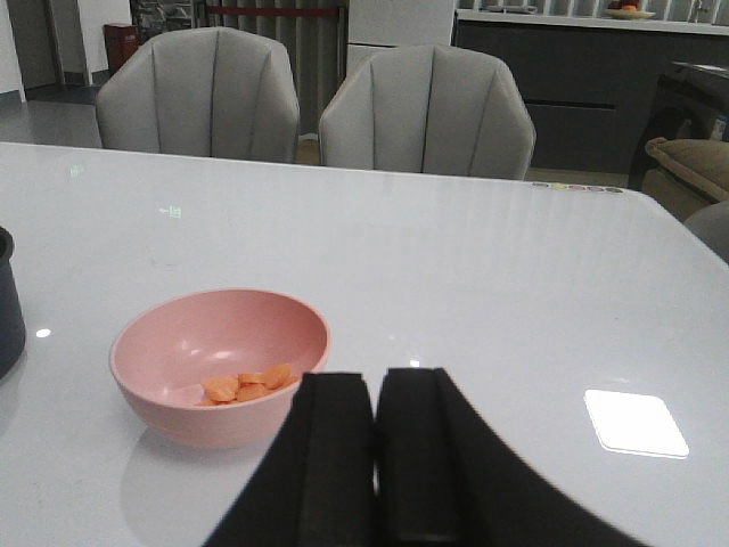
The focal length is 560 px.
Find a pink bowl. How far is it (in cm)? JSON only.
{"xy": [196, 336], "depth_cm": 41.2}
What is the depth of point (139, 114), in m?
1.346
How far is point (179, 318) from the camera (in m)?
0.404
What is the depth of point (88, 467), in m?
0.335
